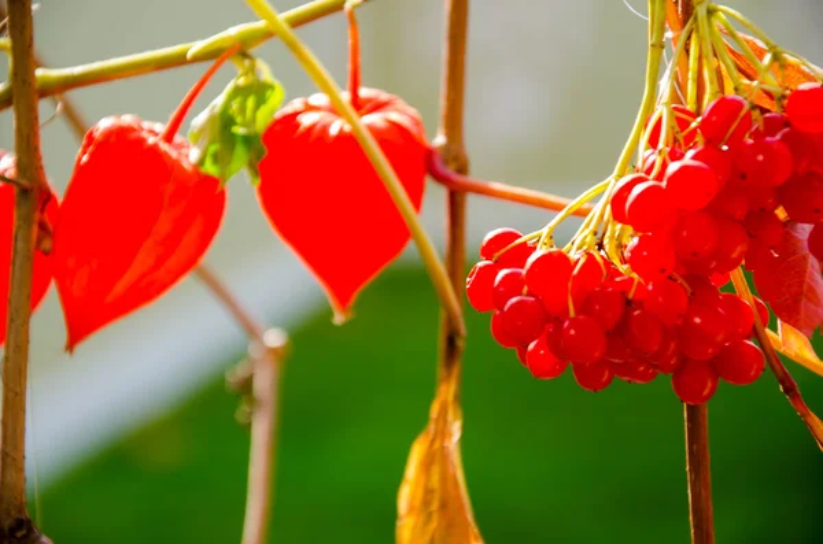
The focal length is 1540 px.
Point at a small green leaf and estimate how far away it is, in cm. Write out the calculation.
Location: (236, 124)
Edges: (209, 173), (266, 67)
Span in pixels = √((266 − 209)² + (173 − 67)²) = 120 px
Actual span ≈ 2.4 cm
Distance from the camera = focal length × actual span / span in pixels = 1540 × 2.4 / 120 = 30.8 cm
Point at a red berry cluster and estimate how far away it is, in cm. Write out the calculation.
Location: (612, 319)
Edges: (467, 281), (763, 361)
Span in pixels = √((763 − 467)² + (361 − 281)²) = 307 px
Actual span ≈ 5.3 cm
Distance from the camera = focal length × actual span / span in pixels = 1540 × 5.3 / 307 = 26.6 cm
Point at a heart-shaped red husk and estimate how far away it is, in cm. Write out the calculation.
Location: (340, 189)
Edges: (338, 321), (346, 93)
Span in pixels = √((346 − 338)² + (321 − 93)²) = 228 px
Actual span ≈ 4.9 cm
Distance from the camera = focal length × actual span / span in pixels = 1540 × 4.9 / 228 = 33.1 cm
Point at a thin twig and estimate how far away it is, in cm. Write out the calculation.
Location: (497, 189)
Edges: (428, 170), (587, 213)
Span in pixels = √((587 − 428)² + (213 − 170)²) = 165 px
Actual span ≈ 3.5 cm
Distance from the camera = focal length × actual span / span in pixels = 1540 × 3.5 / 165 = 32.7 cm
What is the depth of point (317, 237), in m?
0.332
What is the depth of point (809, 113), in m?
0.254
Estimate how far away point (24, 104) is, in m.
0.284
